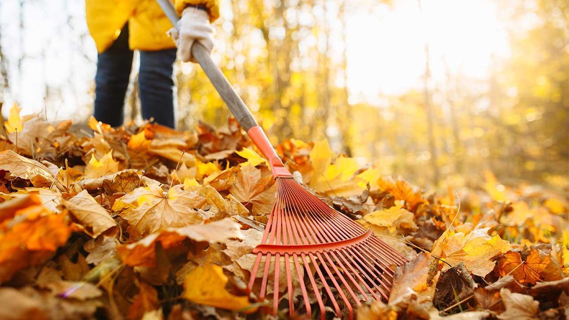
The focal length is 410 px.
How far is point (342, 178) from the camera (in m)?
0.982
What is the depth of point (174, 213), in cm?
67.0
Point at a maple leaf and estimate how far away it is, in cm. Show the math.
Location: (174, 238)
Opposite edges: (119, 254), (238, 225)
Apparent size = √((238 - 119)² + (254 - 225)²) = 122 px
Actual size ≈ 16.1 cm
Distance from the camera = focal length × actual size / apparent size = 410 × 16.1 / 122 = 54.1 cm
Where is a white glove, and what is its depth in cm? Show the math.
Location: (192, 32)
Opposite edges: (183, 61), (199, 9)
Apparent size = √((199 - 183)² + (61 - 9)²) = 54 px
Actual size ≈ 13.8 cm
Distance from the camera = focal length × actual size / apparent size = 410 × 13.8 / 54 = 104.8 cm
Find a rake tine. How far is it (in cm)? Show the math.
Location: (314, 286)
Opposite edges: (302, 253), (323, 319)
Apparent size = √((323 - 302)² + (319 - 253)²) = 69 px
Actual size ≈ 10.5 cm
Distance from the camera = focal length × actual size / apparent size = 410 × 10.5 / 69 = 62.4 cm
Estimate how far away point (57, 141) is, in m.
0.987
